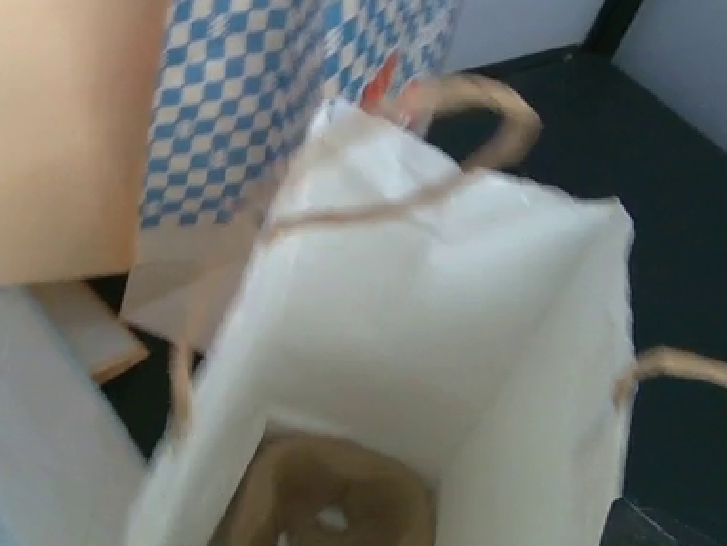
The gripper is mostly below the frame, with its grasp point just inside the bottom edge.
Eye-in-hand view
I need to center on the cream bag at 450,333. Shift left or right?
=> Right
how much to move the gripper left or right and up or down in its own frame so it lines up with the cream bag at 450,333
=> Right by 0.080 metres, then down by 0.085 metres
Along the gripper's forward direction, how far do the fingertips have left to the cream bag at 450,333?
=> Around 0.209 metres
